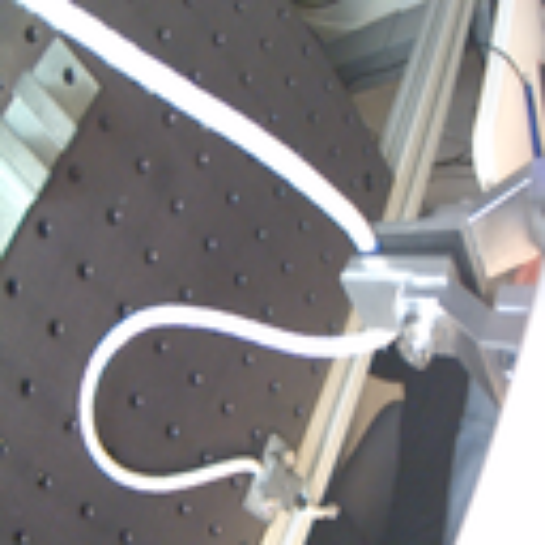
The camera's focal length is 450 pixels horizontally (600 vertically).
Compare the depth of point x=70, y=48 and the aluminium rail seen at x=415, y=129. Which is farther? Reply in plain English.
Given point x=70, y=48 and the aluminium rail seen at x=415, y=129, the farther one from the lens is the aluminium rail seen at x=415, y=129.

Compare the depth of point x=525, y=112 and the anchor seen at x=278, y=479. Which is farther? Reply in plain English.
Given point x=525, y=112 and the anchor seen at x=278, y=479, the farther one from the lens is point x=525, y=112.

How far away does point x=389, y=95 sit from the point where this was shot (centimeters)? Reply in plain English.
From the lens, point x=389, y=95 is about 91.0 centimeters away.

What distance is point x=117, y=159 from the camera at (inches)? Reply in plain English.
Seen from the camera, point x=117, y=159 lies at a depth of 8.2 inches.

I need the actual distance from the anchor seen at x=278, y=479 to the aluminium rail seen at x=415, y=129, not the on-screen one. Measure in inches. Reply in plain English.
A string stretched from the anchor seen at x=278, y=479 to the aluminium rail seen at x=415, y=129 would measure 10.3 inches.

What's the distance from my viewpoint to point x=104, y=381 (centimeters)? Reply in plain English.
From where the picture was taken, point x=104, y=381 is about 20.4 centimeters away.

